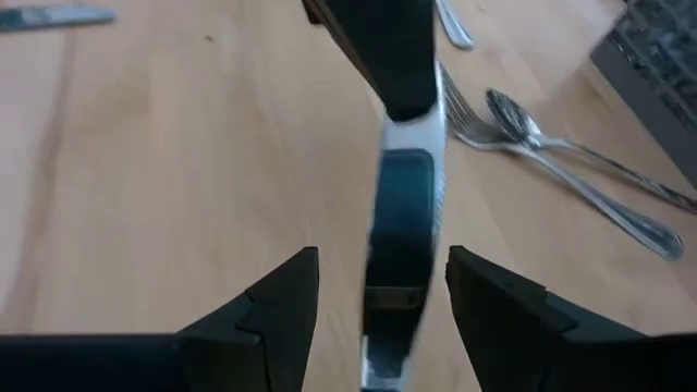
depth from camera for point 35,193
Tell me briefly. Somewhere near 18cm.
Give an estimate of the distance between point 93,74 and point 100,163. Tell me briefly. Close to 7cm.
What's the as-the-crow-flies distance from point 484,77 to point 665,341? Tell me briefly. About 26cm.
What is the depth value of point 447,99? Tell me briefly. Somewhere near 24cm.
I need the actual distance from point 127,308 to point 447,99, not the on-screen one. Answer in a sentence. That's roughly 22cm.
